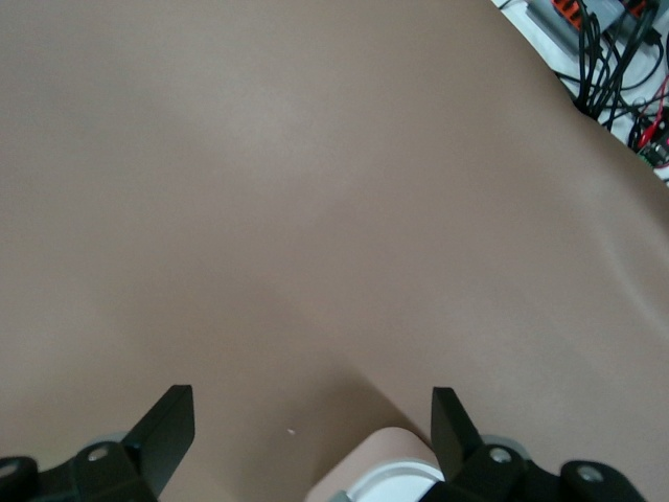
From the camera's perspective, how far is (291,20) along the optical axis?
1.768 feet

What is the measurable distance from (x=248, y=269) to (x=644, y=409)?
575 millimetres

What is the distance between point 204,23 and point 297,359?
47.3 centimetres

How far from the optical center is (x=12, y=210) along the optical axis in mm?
560

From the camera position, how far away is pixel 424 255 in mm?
548

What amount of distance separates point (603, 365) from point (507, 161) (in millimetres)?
308

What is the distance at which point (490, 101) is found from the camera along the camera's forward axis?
53.7 cm

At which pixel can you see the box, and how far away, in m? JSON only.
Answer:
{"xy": [392, 472], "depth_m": 0.406}

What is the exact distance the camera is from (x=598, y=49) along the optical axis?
1.680 ft

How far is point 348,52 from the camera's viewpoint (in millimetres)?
539

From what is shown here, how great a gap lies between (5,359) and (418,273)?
59.3 centimetres

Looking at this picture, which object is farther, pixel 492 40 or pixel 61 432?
pixel 61 432

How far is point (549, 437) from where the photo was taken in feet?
1.819

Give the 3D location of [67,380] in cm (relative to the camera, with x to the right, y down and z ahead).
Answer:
(-38.3, 17.7, 56.9)

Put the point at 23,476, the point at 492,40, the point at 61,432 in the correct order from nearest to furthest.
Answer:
1. the point at 23,476
2. the point at 492,40
3. the point at 61,432

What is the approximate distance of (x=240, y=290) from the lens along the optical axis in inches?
21.92

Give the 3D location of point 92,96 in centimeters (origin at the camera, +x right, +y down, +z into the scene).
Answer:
(-33.6, -21.8, 55.0)
